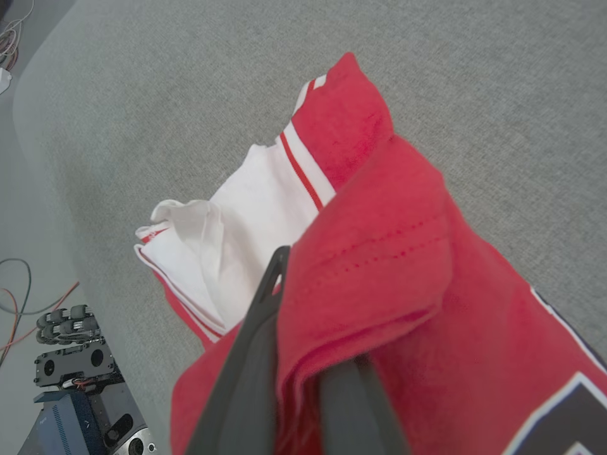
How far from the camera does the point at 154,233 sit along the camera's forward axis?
0.595 feet

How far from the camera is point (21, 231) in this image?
0.953 m

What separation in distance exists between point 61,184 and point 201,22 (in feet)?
0.687

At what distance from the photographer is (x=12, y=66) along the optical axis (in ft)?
4.348

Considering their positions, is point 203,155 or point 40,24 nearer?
point 203,155

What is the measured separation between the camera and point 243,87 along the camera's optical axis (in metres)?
0.225

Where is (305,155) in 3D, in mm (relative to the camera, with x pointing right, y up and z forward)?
(1, 39, 167)

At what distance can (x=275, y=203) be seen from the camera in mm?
167

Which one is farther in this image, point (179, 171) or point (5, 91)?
point (5, 91)

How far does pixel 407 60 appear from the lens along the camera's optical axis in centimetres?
18.8

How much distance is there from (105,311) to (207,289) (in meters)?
0.138

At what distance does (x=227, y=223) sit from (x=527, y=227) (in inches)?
5.75

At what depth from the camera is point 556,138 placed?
0.505 ft

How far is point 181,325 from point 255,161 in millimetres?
121

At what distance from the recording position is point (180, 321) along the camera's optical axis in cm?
20.4

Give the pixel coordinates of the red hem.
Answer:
[375,252]

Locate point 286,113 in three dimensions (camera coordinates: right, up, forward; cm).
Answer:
(-1.1, 7.6, 20.6)

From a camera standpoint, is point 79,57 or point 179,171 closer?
point 179,171
